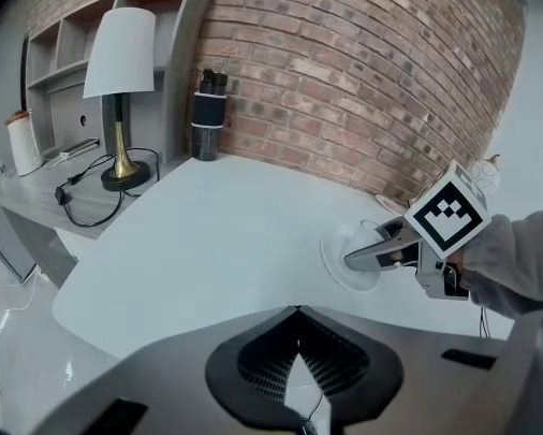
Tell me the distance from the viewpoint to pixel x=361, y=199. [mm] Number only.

544

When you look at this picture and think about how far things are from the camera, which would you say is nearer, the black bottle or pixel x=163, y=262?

pixel x=163, y=262

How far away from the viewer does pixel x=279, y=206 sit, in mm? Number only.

362

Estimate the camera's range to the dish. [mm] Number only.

240

